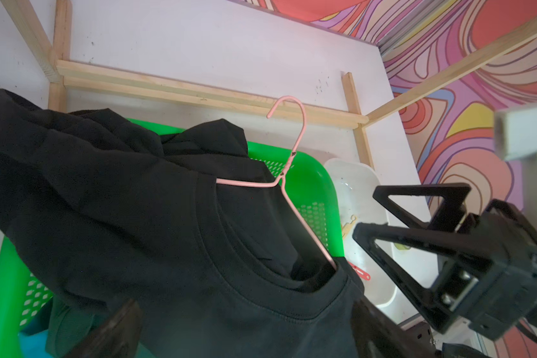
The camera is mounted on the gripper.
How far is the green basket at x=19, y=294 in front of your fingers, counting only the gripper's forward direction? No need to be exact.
6 centimeters.
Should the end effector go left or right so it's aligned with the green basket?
Left.
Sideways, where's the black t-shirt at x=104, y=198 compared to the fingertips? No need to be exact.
Left by 11 centimeters.
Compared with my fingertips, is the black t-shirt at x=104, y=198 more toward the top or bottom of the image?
Top.
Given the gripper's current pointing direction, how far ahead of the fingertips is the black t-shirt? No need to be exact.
9 centimeters.
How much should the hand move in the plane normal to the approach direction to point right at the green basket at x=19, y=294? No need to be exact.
Left by 19 centimeters, down by 6 centimeters.
